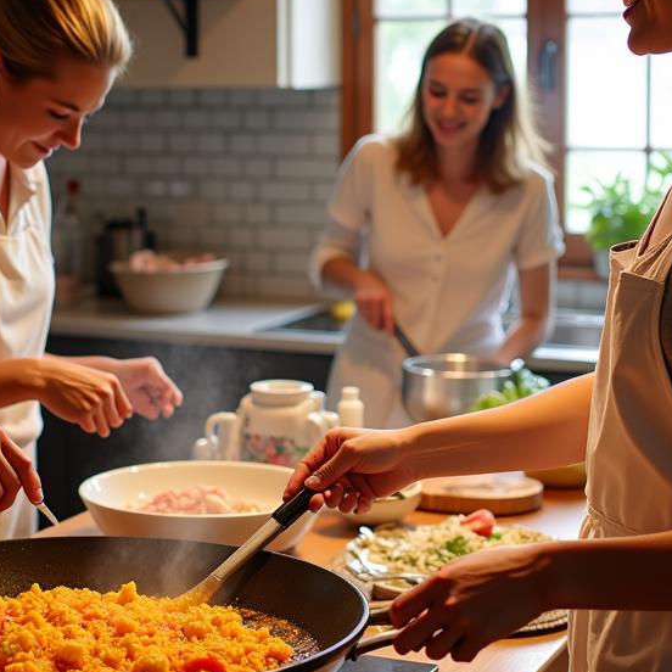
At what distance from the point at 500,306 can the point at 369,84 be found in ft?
4.72

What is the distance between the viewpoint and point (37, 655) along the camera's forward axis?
151 cm

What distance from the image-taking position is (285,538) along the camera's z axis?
2.25 m

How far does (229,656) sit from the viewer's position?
60.7 inches

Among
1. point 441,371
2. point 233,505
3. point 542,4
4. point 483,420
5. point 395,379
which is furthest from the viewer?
point 542,4

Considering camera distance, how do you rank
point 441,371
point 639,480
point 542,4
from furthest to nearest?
point 542,4 → point 441,371 → point 639,480

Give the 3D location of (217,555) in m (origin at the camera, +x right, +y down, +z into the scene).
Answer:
(-0.15, 0.28, 1.88)

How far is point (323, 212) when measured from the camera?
513 cm

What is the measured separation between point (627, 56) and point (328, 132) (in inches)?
40.5

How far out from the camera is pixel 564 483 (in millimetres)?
2808

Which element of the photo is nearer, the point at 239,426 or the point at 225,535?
the point at 225,535

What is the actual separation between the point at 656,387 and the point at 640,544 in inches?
7.5

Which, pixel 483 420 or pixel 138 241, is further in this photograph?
pixel 138 241

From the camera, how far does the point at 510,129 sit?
3.82 meters

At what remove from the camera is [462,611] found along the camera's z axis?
1.33 meters

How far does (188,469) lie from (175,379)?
2.07 metres

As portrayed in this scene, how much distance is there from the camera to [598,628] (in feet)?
5.38

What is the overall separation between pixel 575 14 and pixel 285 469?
112 inches

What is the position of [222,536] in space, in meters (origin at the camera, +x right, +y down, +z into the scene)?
(-0.16, 0.29, 2.12)

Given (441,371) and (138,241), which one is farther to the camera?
(138,241)

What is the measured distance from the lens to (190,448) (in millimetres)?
4541

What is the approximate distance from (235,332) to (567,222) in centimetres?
124

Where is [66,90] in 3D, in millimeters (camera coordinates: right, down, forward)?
(-477, -434, 2585)
